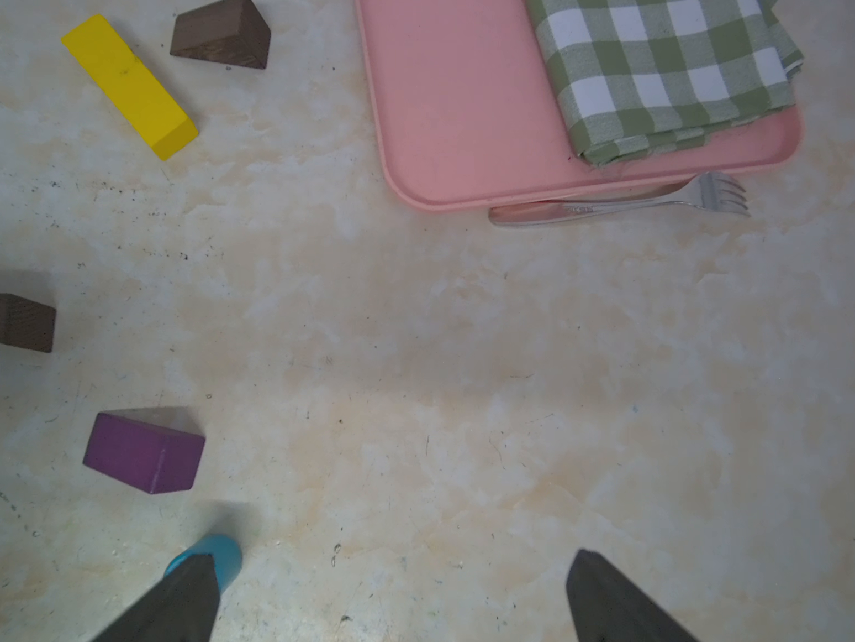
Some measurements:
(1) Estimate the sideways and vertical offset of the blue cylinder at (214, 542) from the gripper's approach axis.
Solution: Left by 10.2 cm, down by 9.2 cm
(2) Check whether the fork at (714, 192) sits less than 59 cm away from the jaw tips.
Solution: Yep
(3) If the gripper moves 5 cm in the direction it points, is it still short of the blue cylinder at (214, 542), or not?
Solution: Yep
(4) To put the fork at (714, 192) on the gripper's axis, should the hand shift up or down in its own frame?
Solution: Up
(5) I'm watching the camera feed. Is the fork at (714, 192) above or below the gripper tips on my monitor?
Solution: Above
